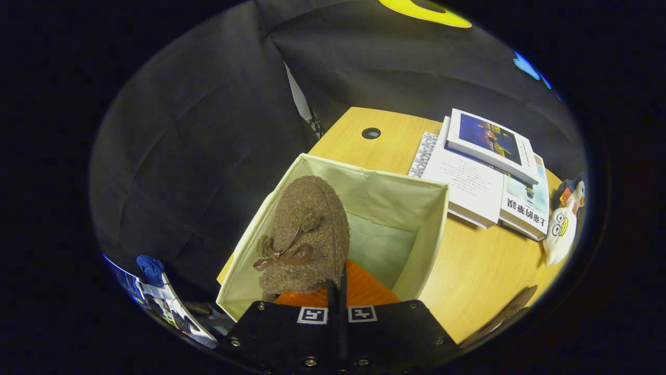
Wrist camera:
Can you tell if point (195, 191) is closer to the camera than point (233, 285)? No.
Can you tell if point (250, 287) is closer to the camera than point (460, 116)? Yes.
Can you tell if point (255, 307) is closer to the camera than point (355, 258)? Yes.
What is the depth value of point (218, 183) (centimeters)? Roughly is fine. 62 centimeters.
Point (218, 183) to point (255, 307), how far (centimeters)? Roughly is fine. 75 centimeters.
